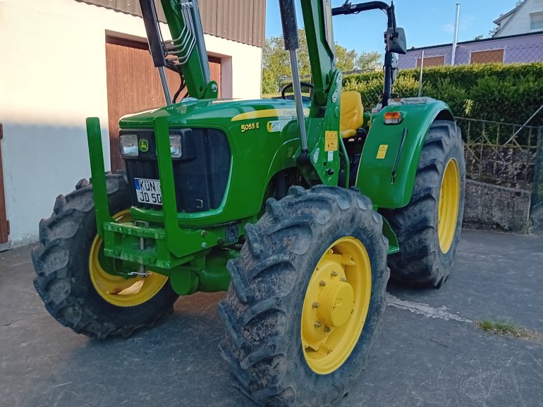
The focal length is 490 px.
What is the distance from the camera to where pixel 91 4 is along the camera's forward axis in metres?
5.97

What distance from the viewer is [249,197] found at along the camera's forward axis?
2881mm

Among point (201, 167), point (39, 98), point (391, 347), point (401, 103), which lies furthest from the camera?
point (39, 98)

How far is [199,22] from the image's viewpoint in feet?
11.1

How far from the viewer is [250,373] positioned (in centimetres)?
216

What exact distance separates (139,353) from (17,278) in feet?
7.01

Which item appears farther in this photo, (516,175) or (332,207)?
(516,175)

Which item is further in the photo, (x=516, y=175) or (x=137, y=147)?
(x=516, y=175)

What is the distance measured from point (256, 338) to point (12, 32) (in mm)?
4771

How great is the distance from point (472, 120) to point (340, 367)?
7.34 metres

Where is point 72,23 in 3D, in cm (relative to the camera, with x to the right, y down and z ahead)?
(-237, -214, 579)

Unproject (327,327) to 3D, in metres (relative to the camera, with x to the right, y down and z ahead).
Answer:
(0.30, 0.66, 2.60)

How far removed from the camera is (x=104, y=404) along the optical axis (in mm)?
2602

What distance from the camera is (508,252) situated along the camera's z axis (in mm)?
5484

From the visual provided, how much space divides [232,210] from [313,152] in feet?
2.06

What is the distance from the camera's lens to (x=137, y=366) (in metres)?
2.99

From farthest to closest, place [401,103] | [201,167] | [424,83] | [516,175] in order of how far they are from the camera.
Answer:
1. [424,83]
2. [516,175]
3. [401,103]
4. [201,167]

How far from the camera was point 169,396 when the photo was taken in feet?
8.74

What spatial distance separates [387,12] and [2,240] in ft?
15.0

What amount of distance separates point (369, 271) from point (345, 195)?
0.55m

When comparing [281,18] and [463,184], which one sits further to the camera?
[463,184]

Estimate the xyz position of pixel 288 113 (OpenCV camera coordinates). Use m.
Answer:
(0.11, -0.59, 3.20)

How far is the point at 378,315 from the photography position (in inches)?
113
